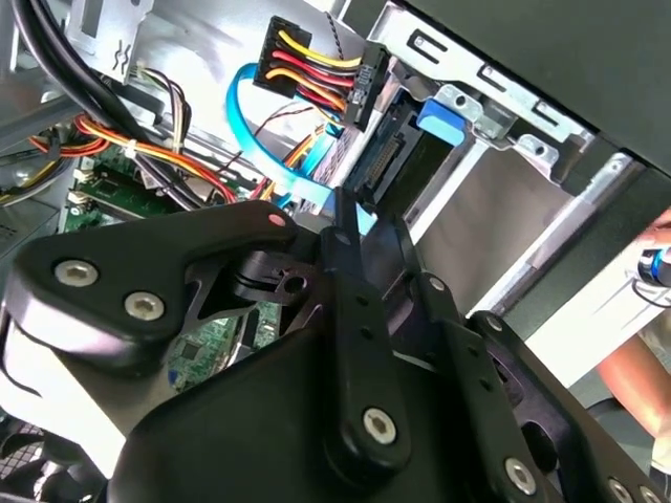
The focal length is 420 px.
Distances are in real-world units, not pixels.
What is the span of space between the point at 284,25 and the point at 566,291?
0.480 ft

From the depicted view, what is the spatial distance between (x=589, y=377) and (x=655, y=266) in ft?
1.05

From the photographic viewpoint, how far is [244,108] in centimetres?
29.4

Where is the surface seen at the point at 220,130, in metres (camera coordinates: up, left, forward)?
(0.087, 0.083, 0.303)

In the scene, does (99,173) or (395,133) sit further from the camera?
(99,173)

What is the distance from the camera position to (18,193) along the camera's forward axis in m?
0.30

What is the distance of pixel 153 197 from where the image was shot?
0.30 m

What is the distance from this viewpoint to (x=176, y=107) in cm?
23.9

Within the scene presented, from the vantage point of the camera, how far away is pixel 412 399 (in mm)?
82

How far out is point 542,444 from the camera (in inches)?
3.81

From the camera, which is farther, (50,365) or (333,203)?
(333,203)

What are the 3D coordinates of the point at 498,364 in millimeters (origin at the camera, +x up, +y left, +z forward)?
(-31, -44, 110)

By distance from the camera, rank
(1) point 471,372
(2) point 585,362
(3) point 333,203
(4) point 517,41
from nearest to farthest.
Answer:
(1) point 471,372, (4) point 517,41, (3) point 333,203, (2) point 585,362

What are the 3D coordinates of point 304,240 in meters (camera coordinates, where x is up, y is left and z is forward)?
(0.002, 0.008, 0.116)

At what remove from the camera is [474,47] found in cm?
12.0

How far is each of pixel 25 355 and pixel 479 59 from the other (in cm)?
13.2

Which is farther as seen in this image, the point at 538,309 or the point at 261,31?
the point at 261,31

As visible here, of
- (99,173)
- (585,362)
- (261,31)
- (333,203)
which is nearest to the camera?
(333,203)

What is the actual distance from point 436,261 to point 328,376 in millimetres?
214

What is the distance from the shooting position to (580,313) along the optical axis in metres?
0.40

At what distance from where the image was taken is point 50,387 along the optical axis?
0.221 feet

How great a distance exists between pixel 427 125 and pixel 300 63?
0.05m
